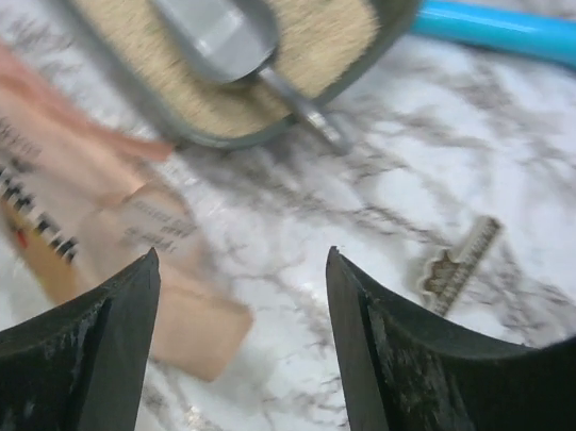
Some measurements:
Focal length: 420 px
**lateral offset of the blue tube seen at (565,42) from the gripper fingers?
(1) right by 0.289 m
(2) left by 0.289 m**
1

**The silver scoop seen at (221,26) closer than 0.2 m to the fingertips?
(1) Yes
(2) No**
2

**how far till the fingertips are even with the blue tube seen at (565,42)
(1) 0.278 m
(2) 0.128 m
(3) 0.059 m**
1

